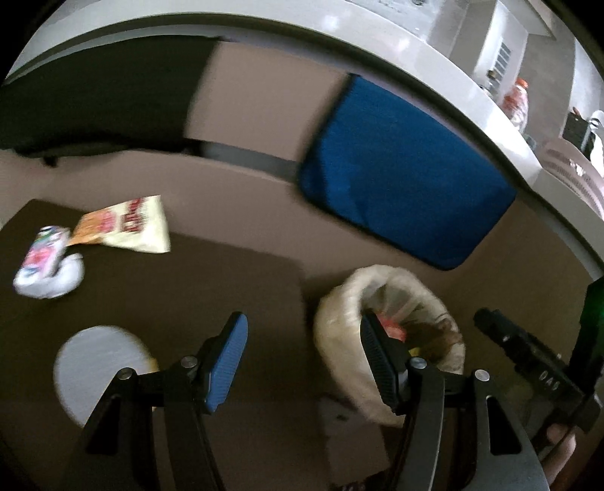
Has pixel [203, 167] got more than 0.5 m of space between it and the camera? No
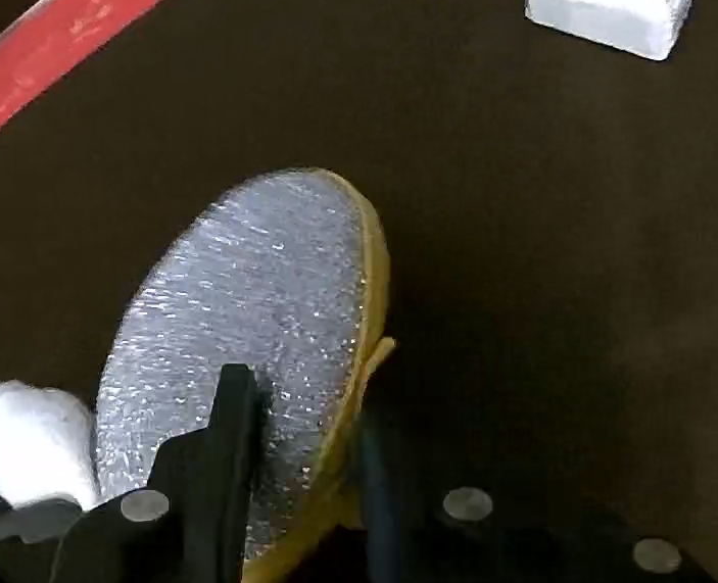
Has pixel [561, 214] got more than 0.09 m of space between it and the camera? Yes
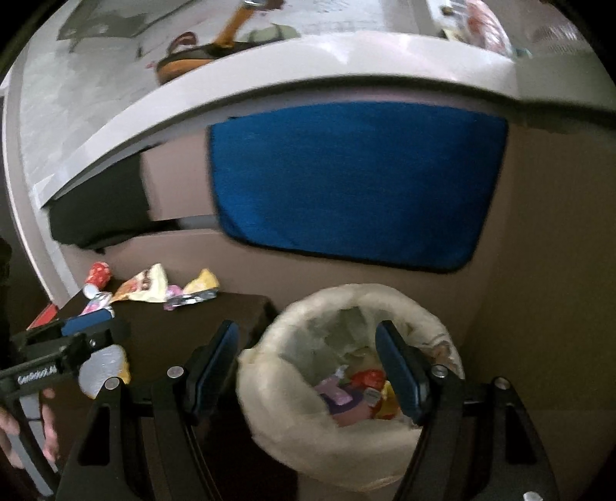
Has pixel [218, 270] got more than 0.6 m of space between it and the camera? No
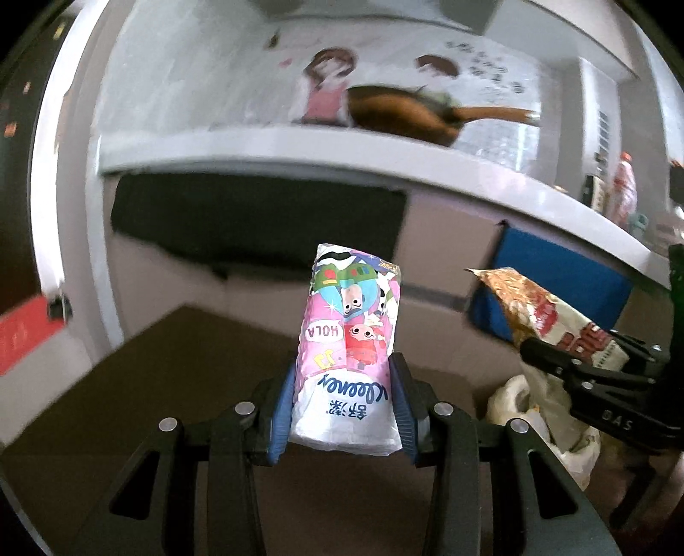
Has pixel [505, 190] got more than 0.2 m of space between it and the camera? Yes
